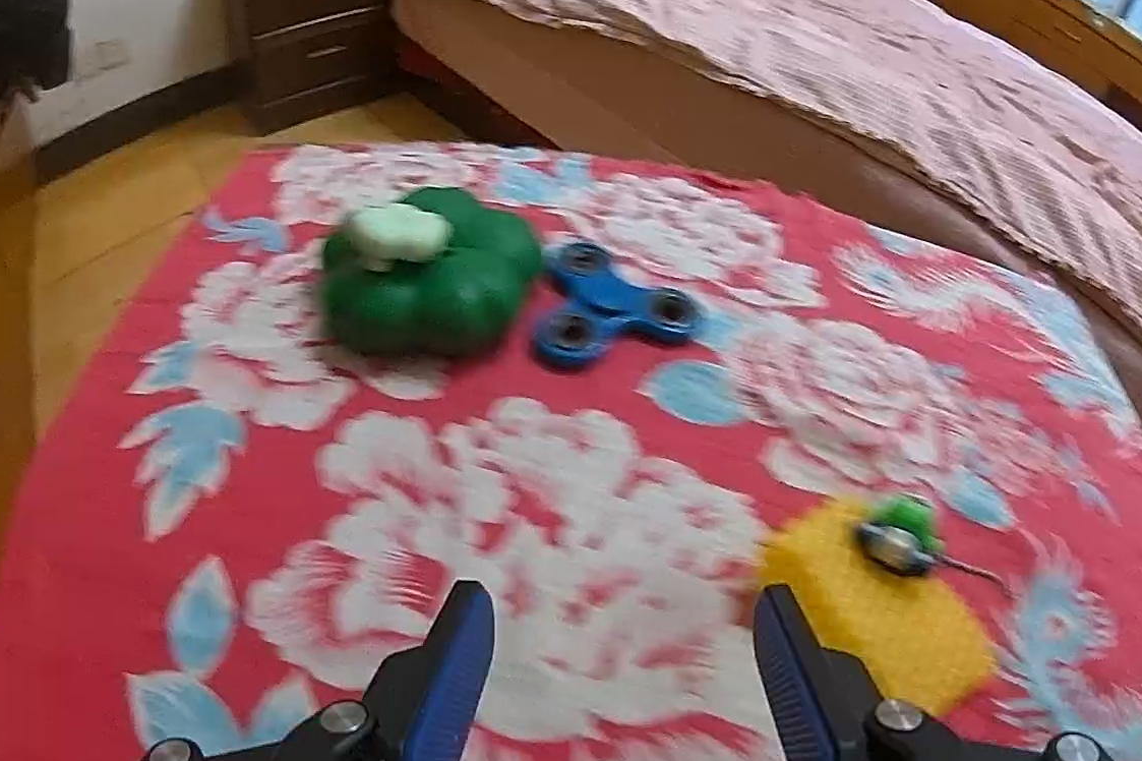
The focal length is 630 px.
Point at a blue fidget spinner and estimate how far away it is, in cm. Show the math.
Pixel: (607, 306)
Opposite edges: (565, 304), (700, 328)
Apparent size = √((700 - 565)² + (328 - 304)²) = 137 px
Actual size ≈ 5.6 cm
Distance = focal length · actual size / apparent size = 630 · 5.6 / 137 = 25.8 cm
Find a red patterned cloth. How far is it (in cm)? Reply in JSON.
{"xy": [245, 509], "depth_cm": 17.8}
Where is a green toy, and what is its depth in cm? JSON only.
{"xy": [455, 302], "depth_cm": 21.6}
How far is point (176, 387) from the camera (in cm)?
19.8
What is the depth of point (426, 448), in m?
0.206
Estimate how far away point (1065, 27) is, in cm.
184.7
